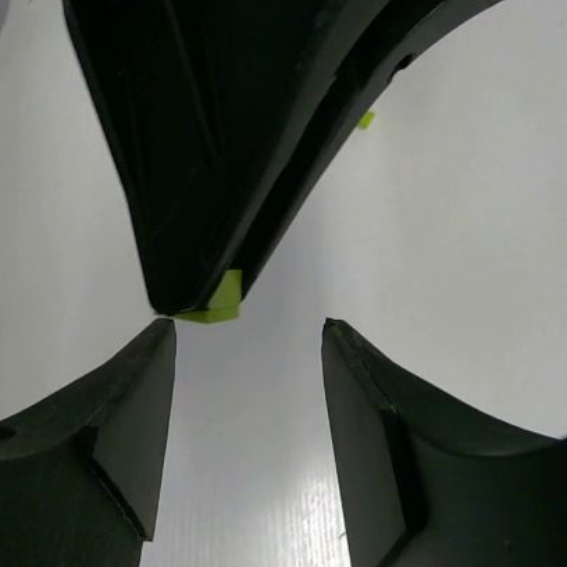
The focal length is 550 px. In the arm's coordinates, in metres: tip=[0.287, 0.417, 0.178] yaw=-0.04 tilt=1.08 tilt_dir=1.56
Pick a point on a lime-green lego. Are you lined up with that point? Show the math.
Lime-green lego: pixel (224, 309)
Where the gripper would land if lowered vertically: (265, 358)
Offset right in the picture ≈ -0.005 m
Offset up in the picture ≈ 0.005 m
Picture right, in the arm's axes = (cos(yaw), sin(yaw)) = (cos(-0.04), sin(-0.04)) = (0.999, -0.040)
Picture up, in the arm's axes = (-sin(yaw), cos(yaw)) = (0.040, 0.999)
Move = offset right × picture right + offset up × picture up = -0.005 × (0.999, -0.040) + 0.005 × (0.040, 0.999) = (-0.005, 0.005) m
Target = tip + move = (0.287, 0.417) + (-0.005, 0.005) = (0.282, 0.422) m
Length of the move = √((-0.005)² + 0.005²) = 0.007 m
Lined up (within 0.02 m)? 0.007 < 0.02, so yes
